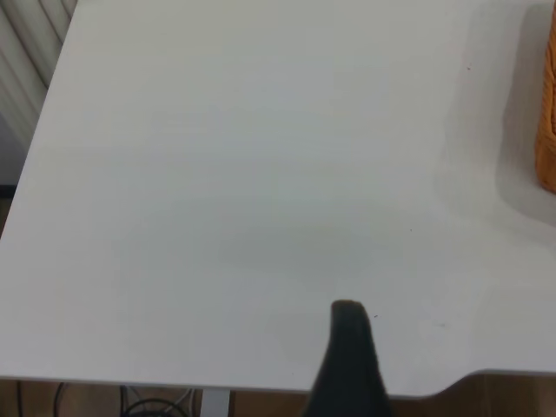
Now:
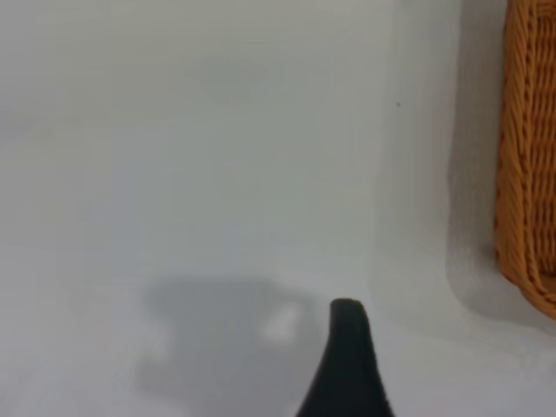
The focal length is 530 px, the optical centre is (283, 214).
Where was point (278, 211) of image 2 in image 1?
[365, 120]
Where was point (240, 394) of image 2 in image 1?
[314, 233]
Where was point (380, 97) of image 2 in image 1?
[455, 61]
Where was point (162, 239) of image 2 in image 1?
[277, 124]
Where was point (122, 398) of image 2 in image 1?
[226, 218]
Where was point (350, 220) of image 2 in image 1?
[420, 134]
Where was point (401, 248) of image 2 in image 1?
[459, 159]
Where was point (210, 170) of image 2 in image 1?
[319, 88]
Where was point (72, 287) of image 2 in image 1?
[207, 143]
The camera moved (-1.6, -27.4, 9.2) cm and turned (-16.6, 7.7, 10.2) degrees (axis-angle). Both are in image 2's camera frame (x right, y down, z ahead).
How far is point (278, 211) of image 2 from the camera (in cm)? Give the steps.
Match in image 1: (365, 120)
Lens distortion: small
With the camera's turn undone = (365, 120) rotated by (16.6, -7.7, -10.2) degrees = (264, -58)
Shift in y = -58 - 211 = -269 px
Pixels from centre = -58 - 214 = -272 px
Depth = (focal length · move down - pixels from centre · move ahead) / shift = (530 · (-27.4) - (-272) · 9.2) / (-269) = (-14522 - (-2502.4)) / (-269) = -12019.6 / (-269) = 44.7 cm
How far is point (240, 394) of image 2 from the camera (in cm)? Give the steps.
Match in image 1: (314, 233)
Lens distortion: small
With the camera's turn undone = (314, 233) rotated by (16.6, -7.7, -10.2) degrees = (231, 77)
Shift in y = 77 - 394 = -317 px
Pixels from centre = 77 - 214 = -137 px
Depth = (focal length · move down - pixels from centre · move ahead) / shift = (530 · (-27.4) - (-137) · 9.2) / (-317) = (-14522 - (-1260.4)) / (-317) = -13261.6 / (-317) = 41.8 cm
